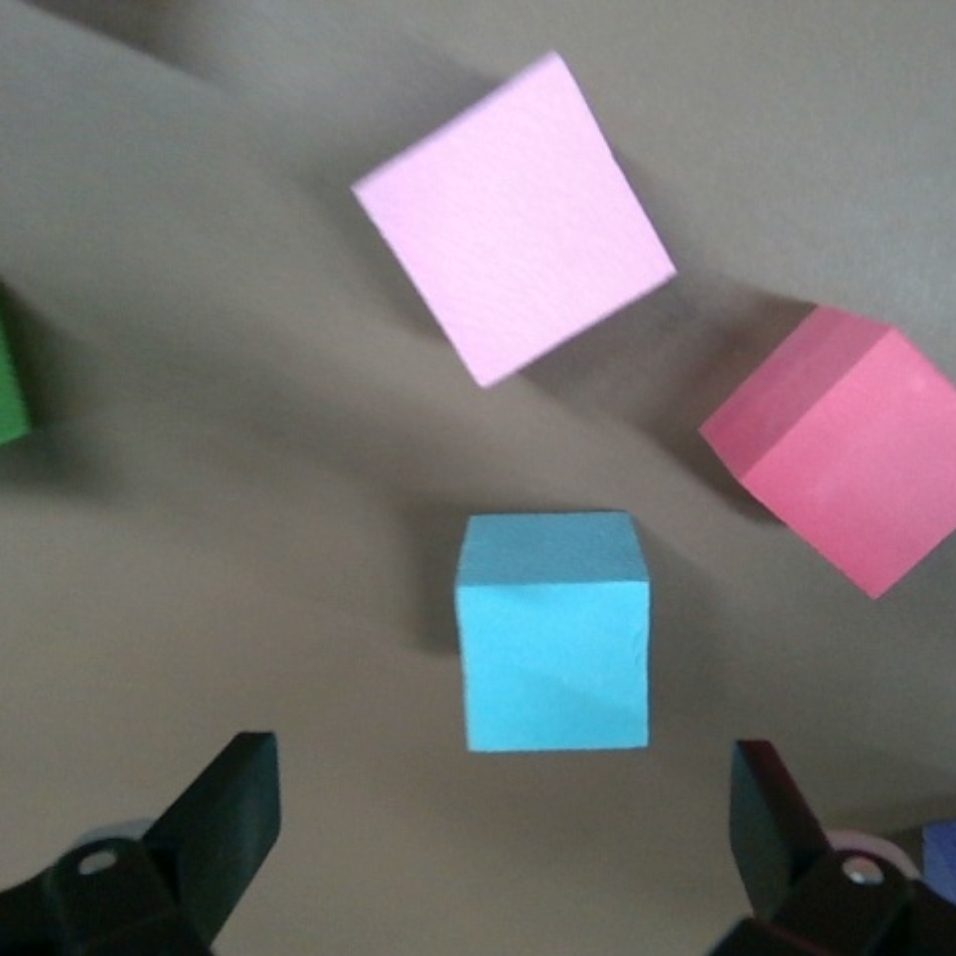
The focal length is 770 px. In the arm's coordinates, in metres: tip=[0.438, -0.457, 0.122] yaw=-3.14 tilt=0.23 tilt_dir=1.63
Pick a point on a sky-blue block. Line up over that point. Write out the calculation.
Sky-blue block: at (550, 586)
Spot straight below the gripper: (515, 618)
Gap right in the picture ≈ 0.011 m
Gap up in the picture ≈ 0.010 m
Picture right, in the arm's axes = (cos(yaw), sin(yaw)) = (cos(-3.14), sin(-3.14)) = (-1.000, -0.002)
Picture up, in the arm's axes = (-sin(yaw), cos(yaw)) = (0.002, -1.000)
Move = gap right × picture right + gap up × picture up = 0.011 × (-1.000, -0.002) + 0.010 × (0.002, -1.000) = (-0.011, -0.010) m
Target = tip + move = (0.438, -0.457) + (-0.011, -0.010) = (0.427, -0.467) m
Distance to move = √((-0.011)² + (-0.010)²) = 0.015 m
Lined up already (within 0.02 m)? 0.015 < 0.02, so yes
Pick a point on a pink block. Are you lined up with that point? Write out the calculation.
Pink block: at (514, 224)
Spot straight below the gripper: (515, 618)
Gap right in the picture ≈ 0.004 m
Gap up in the picture ≈ 0.112 m
Picture right, in the arm's axes = (cos(yaw), sin(yaw)) = (cos(-3.14), sin(-3.14)) = (-1.000, -0.002)
Picture up, in the arm's axes = (-sin(yaw), cos(yaw)) = (0.002, -1.000)
Move = gap right × picture right + gap up × picture up = 0.004 × (-1.000, -0.002) + 0.112 × (0.002, -1.000) = (-0.004, -0.112) m
Target = tip + move = (0.438, -0.457) + (-0.004, -0.112) = (0.434, -0.569) m
Distance to move = √((-0.004)² + (-0.112)²) = 0.112 m
Lined up (within 0.02 m)? 0.112 ≥ 0.02, so no
